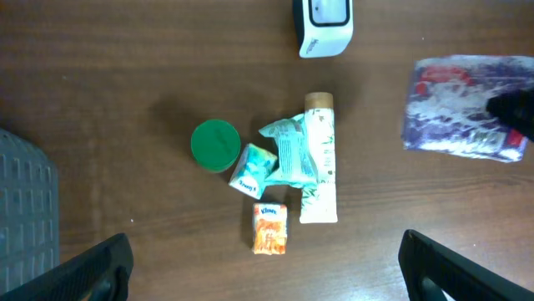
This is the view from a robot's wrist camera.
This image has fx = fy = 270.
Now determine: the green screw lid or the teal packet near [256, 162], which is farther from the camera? The teal packet
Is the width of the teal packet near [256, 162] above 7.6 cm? No
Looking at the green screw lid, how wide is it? About 6.3 cm
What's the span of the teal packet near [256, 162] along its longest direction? About 7.3 cm
